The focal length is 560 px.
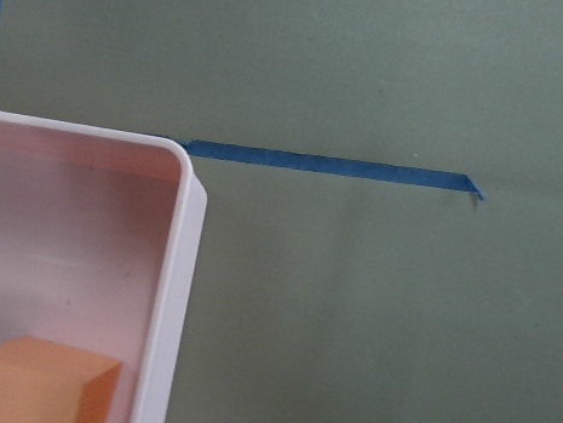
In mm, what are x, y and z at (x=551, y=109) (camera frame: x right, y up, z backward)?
(161, 61, -337)

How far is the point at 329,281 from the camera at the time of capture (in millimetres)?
338

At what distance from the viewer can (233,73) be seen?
13.61 inches

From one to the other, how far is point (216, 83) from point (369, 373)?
0.655 feet

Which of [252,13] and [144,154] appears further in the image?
[252,13]

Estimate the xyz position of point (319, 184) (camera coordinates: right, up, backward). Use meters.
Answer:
(0.023, 0.016, -0.341)

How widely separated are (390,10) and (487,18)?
58mm

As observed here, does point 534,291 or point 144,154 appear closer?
point 144,154

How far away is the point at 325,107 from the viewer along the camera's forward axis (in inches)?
13.49

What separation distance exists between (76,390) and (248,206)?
0.457 ft

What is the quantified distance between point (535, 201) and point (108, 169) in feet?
0.848

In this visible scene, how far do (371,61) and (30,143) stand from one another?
0.666ft

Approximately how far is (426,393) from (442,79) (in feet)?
0.617

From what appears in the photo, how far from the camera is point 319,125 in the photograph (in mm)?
342

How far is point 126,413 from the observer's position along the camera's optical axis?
1.105 ft

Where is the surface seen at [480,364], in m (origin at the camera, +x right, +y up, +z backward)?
(0.117, -0.090, -0.332)

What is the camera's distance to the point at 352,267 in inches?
13.30

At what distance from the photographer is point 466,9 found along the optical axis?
342 millimetres

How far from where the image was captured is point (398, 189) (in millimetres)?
339

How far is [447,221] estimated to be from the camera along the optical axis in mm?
337
